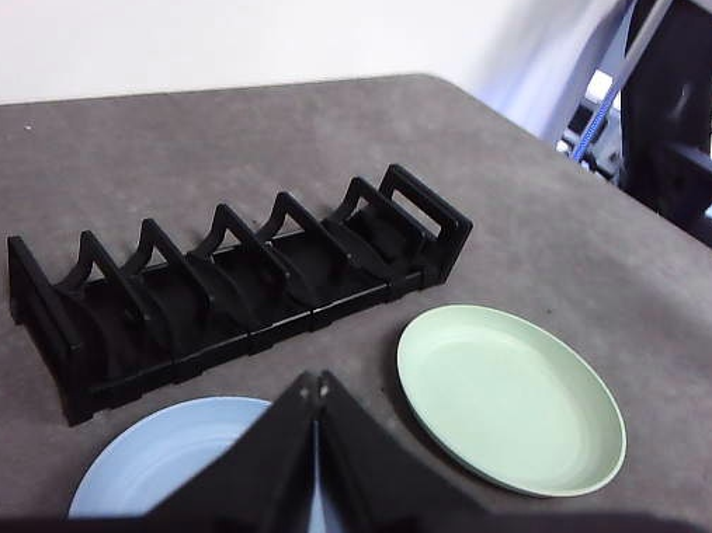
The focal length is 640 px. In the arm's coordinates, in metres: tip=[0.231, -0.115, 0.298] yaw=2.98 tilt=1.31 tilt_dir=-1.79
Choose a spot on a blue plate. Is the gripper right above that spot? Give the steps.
Blue plate: pixel (157, 466)
Where the gripper would land: below the picture
Offset right in the picture ≈ -0.044 m
Offset up in the picture ≈ 0.172 m
Picture right, in the arm's axes = (cos(yaw), sin(yaw)) = (cos(2.98), sin(2.98)) = (-0.987, 0.161)
Picture up, in the arm's axes = (-sin(yaw), cos(yaw)) = (-0.161, -0.987)
Move = offset right · picture right + offset up · picture up = -0.044 · (-0.987, 0.161) + 0.172 · (-0.161, -0.987) = (0.016, -0.177) m
Target = tip + move = (0.231, -0.115) + (0.016, -0.177) = (0.247, -0.292) m
Length of the move = √(0.016² + (-0.177)²) = 0.178 m
Lined up (within 0.02 m)? 0.178 ≥ 0.02, so no
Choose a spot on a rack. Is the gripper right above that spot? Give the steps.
Rack: pixel (233, 286)
Where the gripper would land: below the picture
Offset right in the picture ≈ -0.016 m
Offset up in the picture ≈ 0.337 m
Picture right, in the arm's axes = (cos(yaw), sin(yaw)) = (cos(2.98), sin(2.98)) = (-0.987, 0.161)
Picture up, in the arm's axes = (-sin(yaw), cos(yaw)) = (-0.161, -0.987)
Move = offset right · picture right + offset up · picture up = -0.016 · (-0.987, 0.161) + 0.337 · (-0.161, -0.987) = (-0.038, -0.335) m
Target = tip + move = (0.231, -0.115) + (-0.038, -0.335) = (0.193, -0.450) m
Length of the move = √((-0.038)² + (-0.335)²) = 0.337 m
Lined up (within 0.02 m)? 0.337 ≥ 0.02, so no
